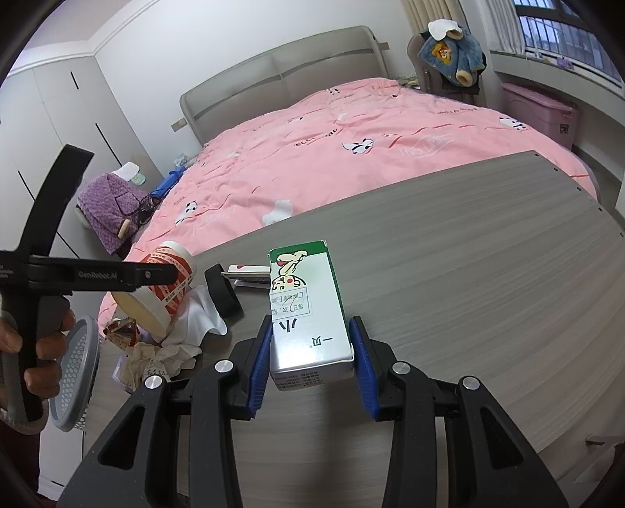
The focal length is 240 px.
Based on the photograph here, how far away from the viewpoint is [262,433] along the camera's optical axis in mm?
138

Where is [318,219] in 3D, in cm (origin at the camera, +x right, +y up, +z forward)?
(0.7, 5.0, 27.9)

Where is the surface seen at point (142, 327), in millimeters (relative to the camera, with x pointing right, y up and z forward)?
(-165, -63, 183)

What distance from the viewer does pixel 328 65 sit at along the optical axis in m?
1.552

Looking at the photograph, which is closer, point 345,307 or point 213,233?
point 345,307

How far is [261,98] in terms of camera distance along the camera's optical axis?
1691 mm

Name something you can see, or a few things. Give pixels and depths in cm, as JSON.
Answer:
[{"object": "grey table", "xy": [488, 250], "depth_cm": 17.0}, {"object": "stiff milk carton", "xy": [308, 308], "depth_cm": 11.4}]

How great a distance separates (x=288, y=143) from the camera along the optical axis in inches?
30.94

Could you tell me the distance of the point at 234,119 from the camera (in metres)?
1.773

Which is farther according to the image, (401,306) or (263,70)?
(263,70)

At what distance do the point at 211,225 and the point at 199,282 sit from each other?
1.021 ft

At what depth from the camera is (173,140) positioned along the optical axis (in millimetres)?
1957

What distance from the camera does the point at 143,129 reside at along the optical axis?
1785mm

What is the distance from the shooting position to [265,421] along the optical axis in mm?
144

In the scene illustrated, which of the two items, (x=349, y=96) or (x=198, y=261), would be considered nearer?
(x=198, y=261)

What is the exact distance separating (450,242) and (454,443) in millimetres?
180

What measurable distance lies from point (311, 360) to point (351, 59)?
2317 mm

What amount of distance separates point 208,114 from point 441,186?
2205mm
